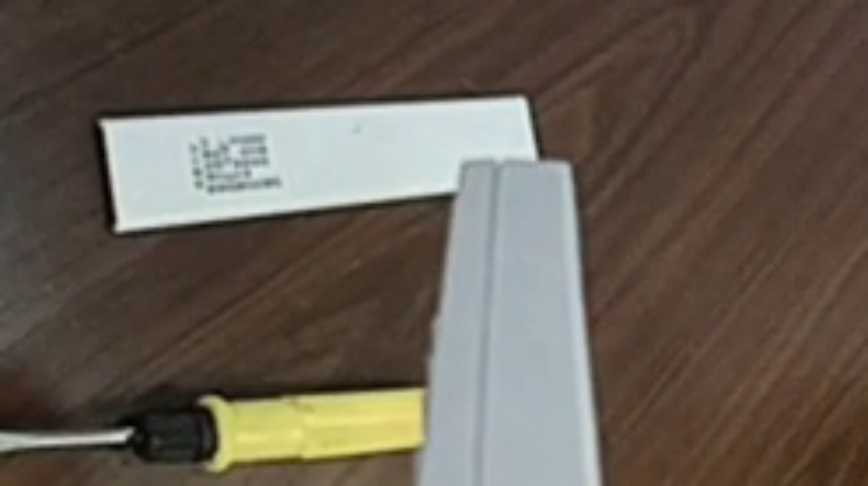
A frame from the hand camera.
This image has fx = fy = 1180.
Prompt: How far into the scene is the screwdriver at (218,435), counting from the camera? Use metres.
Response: ~0.279 m

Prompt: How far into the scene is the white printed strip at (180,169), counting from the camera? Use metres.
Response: ~0.300 m

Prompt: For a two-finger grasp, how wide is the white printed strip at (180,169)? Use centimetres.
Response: ~2.8 cm

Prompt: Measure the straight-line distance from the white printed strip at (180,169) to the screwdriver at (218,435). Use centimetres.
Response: ~7.0 cm

